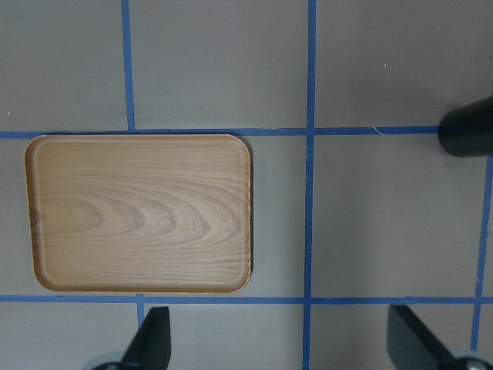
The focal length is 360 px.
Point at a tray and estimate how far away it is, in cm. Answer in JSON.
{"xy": [134, 212], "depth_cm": 50.3}
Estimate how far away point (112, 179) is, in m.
0.498
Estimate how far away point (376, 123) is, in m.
0.480
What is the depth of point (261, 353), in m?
0.529
